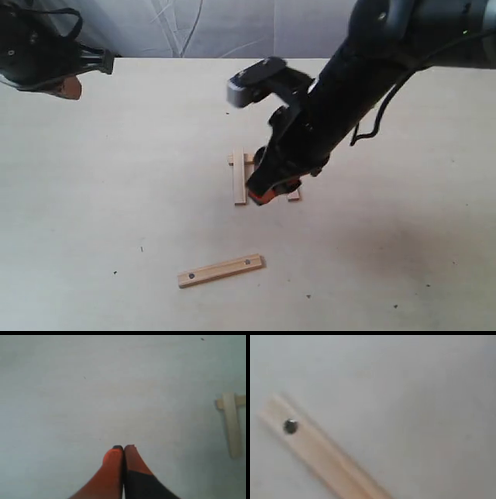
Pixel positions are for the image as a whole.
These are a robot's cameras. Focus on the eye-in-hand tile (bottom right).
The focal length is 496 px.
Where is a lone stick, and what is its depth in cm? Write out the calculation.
Position in the image: (347, 482)
Edges: (337, 495), (363, 470)
Size in pixels = √((363 − 337)² + (495 − 470)²) = 36 px
Actual size ≈ 1.8 cm
Distance from the camera = focal length × actual size / size in pixels = 496 × 1.8 / 36 = 24.8 cm
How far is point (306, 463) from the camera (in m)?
0.249
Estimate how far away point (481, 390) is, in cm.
23.7
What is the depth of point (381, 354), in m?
0.247
